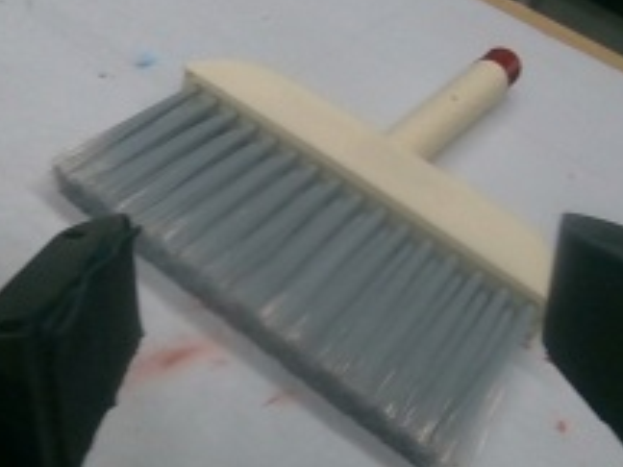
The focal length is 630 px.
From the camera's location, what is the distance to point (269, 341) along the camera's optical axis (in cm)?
18.0

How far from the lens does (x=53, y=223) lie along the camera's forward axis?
0.635 feet

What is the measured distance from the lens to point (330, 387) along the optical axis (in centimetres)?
17.5

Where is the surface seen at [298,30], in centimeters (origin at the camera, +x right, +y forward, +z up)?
(-0.7, 33.5, 10.9)

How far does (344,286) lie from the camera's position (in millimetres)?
193

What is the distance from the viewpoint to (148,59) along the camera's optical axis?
0.27m

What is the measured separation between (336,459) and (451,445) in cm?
3.1

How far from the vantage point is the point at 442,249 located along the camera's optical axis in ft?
0.70

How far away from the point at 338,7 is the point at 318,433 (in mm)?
276

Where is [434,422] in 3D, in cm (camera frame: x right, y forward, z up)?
(3.3, 17.1, -5.1)

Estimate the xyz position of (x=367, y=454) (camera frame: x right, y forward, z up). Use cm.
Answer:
(1.5, 17.1, -6.0)

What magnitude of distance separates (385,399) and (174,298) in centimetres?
6.8

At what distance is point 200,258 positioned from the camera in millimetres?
186

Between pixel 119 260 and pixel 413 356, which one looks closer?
pixel 119 260

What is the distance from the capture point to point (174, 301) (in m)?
0.19

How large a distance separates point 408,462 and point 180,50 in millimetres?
205

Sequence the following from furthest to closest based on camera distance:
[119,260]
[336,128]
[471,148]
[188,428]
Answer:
[471,148] > [336,128] > [188,428] > [119,260]

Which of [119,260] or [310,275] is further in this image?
[310,275]

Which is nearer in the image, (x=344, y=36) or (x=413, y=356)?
(x=413, y=356)

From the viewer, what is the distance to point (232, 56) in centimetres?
29.6

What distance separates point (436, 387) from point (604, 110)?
26.7 centimetres

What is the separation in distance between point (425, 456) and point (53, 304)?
0.409 feet

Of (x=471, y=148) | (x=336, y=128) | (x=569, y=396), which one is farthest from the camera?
(x=471, y=148)
